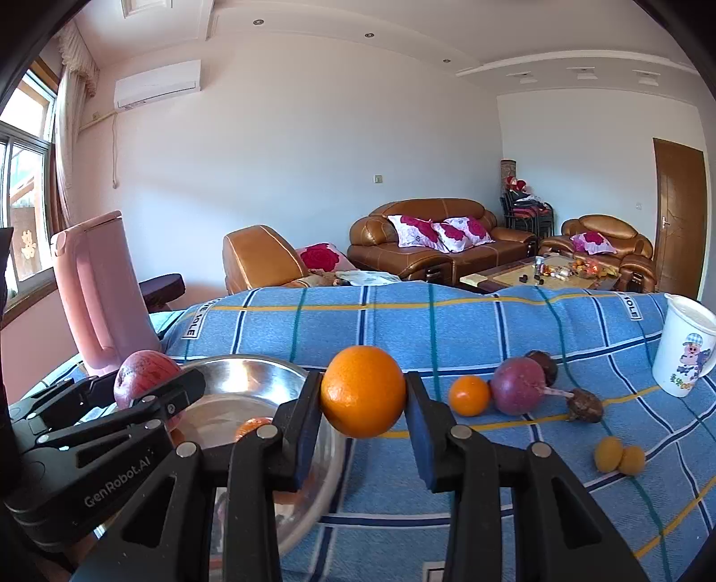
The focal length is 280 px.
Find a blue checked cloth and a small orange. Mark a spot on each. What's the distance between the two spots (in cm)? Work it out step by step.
Blue checked cloth: pixel (384, 528), depth: about 13.0 cm
Small orange: pixel (364, 383), depth: about 9.9 cm
Difference across the image: about 11.0 cm
Depth difference = 13.0 - 9.9 = 3.1 cm
Distance = sqrt(difference across the image^2 + depth difference^2) = sqrt(11.0^2 + 3.1^2) = 11.4 cm
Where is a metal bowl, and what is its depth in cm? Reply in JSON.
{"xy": [245, 387], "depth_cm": 25.9}
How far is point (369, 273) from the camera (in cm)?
162.5
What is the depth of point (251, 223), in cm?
219.1
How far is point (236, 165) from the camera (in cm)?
195.9
